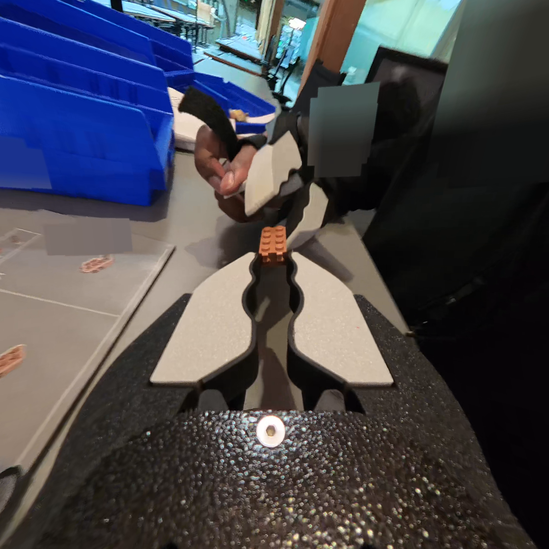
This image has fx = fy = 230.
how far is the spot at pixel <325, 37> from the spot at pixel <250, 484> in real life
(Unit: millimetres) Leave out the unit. 1786
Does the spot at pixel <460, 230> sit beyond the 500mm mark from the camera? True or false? false
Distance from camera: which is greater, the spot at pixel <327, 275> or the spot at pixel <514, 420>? spot at pixel <514, 420>
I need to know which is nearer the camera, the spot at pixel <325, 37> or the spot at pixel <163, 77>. spot at pixel <163, 77>
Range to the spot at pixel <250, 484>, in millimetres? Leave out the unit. 42
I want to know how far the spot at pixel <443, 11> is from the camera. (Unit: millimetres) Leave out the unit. 2858
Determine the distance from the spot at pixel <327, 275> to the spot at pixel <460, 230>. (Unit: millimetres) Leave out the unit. 219
